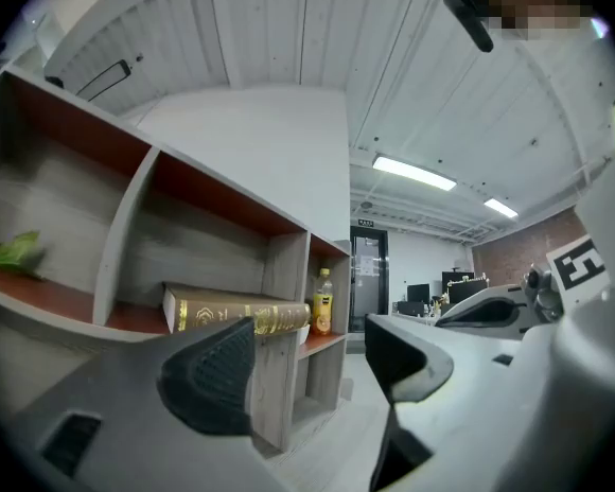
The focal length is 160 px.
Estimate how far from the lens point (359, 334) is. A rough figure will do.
Approximately 118 inches

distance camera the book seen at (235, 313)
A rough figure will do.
Approximately 7 inches

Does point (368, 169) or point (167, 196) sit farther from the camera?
Point (368, 169)

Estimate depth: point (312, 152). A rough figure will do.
Approximately 33 inches

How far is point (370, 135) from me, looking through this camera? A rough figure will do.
Approximately 62 inches

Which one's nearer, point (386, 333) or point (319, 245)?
Point (386, 333)

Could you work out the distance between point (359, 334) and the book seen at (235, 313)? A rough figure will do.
Approximately 139 inches

